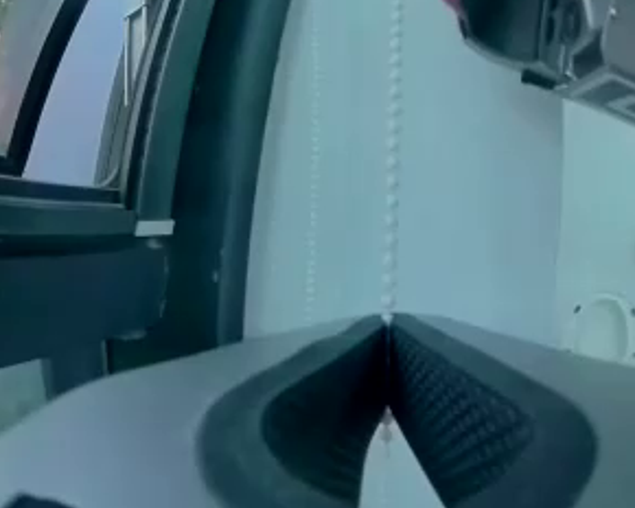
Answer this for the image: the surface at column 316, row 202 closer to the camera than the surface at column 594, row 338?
Yep
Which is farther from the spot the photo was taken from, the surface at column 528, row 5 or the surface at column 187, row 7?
The surface at column 187, row 7
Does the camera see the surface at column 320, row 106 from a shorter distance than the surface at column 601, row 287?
Yep
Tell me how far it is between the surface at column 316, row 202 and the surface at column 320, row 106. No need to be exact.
8 centimeters
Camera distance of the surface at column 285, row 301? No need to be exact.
27 centimeters
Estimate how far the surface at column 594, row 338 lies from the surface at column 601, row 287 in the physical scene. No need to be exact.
34 centimeters
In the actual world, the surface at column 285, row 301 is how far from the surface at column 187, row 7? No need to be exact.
23 centimeters
